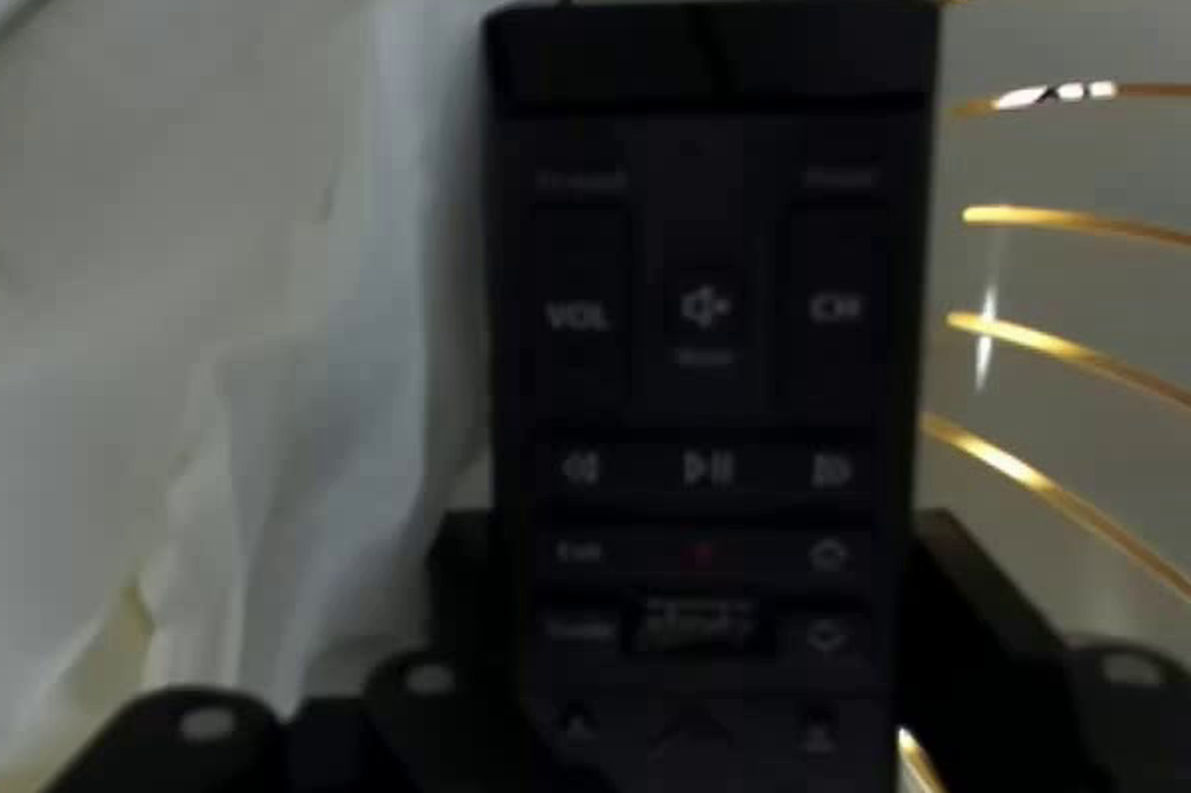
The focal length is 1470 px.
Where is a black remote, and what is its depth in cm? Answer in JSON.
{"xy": [712, 124], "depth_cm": 13.4}
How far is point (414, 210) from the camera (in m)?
0.14
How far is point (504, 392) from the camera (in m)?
0.14
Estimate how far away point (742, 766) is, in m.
0.15
